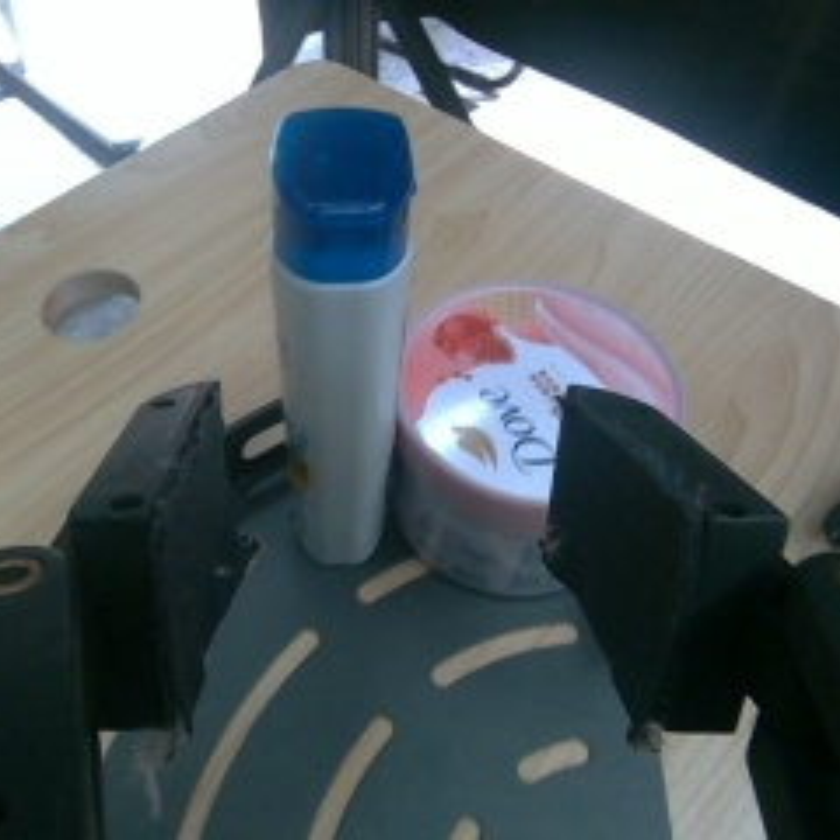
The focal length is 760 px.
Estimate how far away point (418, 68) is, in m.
1.298
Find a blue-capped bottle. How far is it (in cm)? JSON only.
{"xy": [341, 155], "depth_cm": 17.0}
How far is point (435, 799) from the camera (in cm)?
24.5
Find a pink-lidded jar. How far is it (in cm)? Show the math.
Location: (516, 341)
Endpoints: (420, 550), (597, 302)
Apparent size = √((597 − 420)² + (550 − 302)²) = 305 px
Physical size ≈ 11.0 cm
Distance from the camera = focal length × physical size / apparent size = 760 × 11.0 / 305 = 27.4 cm
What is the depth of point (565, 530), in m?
0.101
